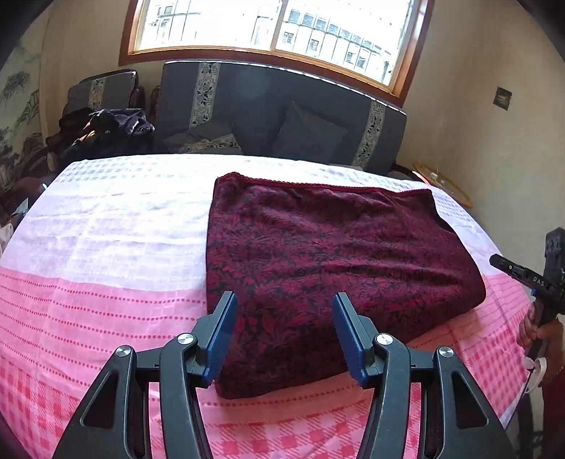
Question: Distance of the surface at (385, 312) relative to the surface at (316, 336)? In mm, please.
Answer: 75 millimetres

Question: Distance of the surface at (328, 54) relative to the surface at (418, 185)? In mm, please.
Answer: 1222 millimetres

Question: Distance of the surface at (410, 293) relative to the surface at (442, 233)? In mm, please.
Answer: 198 millimetres

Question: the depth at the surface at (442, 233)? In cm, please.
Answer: 32.1 centimetres

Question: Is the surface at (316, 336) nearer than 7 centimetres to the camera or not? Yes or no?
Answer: no

